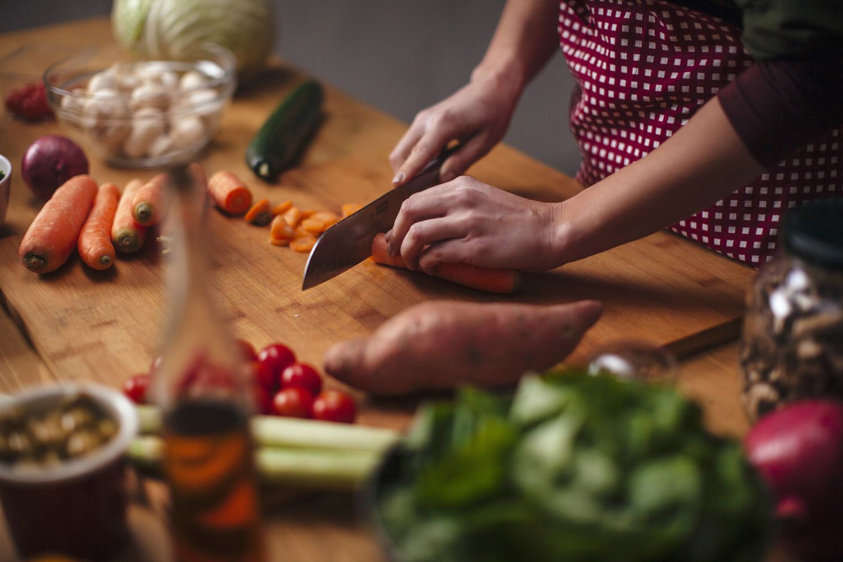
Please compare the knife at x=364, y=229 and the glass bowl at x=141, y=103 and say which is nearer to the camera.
the knife
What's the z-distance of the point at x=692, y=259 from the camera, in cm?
roughly 103.8 centimeters
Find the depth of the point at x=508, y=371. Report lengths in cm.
roughly 84.9 centimeters
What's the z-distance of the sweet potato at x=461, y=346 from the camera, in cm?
roughly 83.7 centimeters
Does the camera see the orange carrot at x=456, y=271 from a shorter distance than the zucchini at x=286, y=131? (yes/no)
yes
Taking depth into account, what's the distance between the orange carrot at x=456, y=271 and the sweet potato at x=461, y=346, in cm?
roughly 16.1 centimeters
